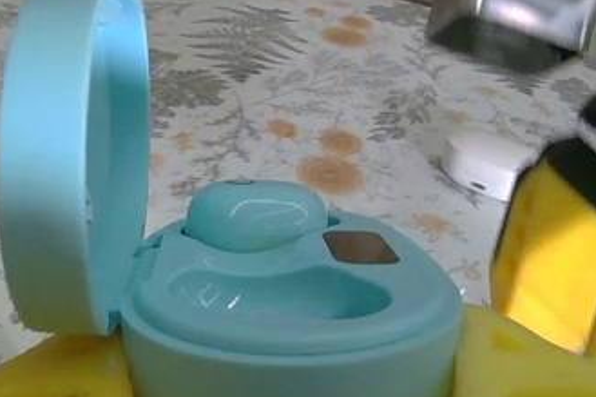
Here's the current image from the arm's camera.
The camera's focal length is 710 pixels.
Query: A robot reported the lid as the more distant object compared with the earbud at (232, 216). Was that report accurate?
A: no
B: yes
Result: A: no
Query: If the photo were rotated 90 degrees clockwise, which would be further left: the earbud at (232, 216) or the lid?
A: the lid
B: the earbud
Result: B: the earbud
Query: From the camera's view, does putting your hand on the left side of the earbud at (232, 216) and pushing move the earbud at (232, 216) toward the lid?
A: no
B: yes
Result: A: no
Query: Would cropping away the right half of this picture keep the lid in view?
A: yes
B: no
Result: A: yes
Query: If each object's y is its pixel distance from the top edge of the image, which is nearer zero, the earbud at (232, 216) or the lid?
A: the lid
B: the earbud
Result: A: the lid
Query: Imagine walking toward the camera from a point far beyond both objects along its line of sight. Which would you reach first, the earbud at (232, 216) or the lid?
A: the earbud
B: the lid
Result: A: the earbud
